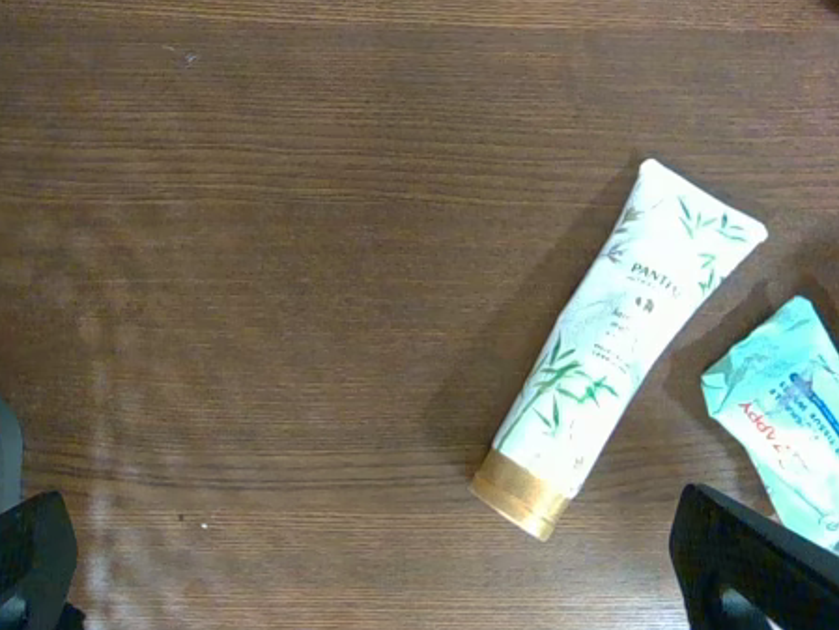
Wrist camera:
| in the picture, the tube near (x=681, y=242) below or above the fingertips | Above |
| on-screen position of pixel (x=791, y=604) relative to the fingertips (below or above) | Below |
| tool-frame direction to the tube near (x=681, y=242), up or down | Down |
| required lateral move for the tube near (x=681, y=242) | Right |
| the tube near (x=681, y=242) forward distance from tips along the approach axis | 0.239 metres |
